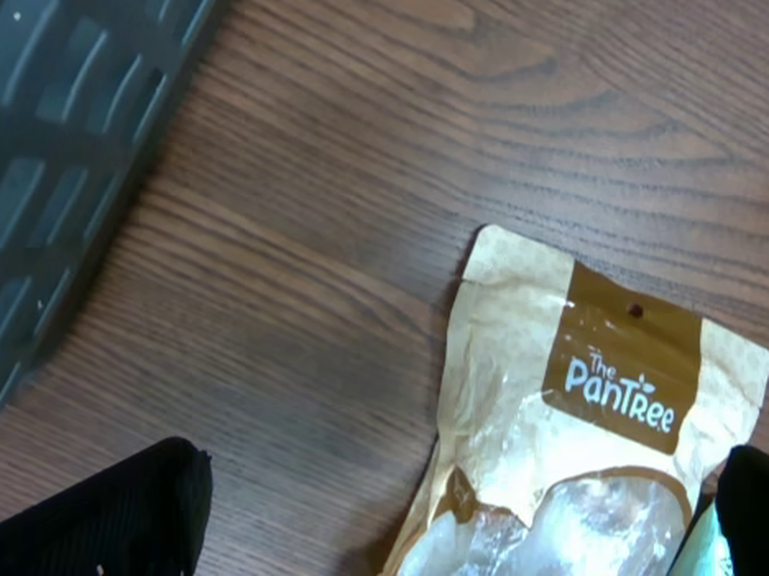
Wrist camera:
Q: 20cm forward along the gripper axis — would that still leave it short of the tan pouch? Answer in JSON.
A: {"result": false}
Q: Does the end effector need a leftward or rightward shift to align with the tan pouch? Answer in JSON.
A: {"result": "right"}
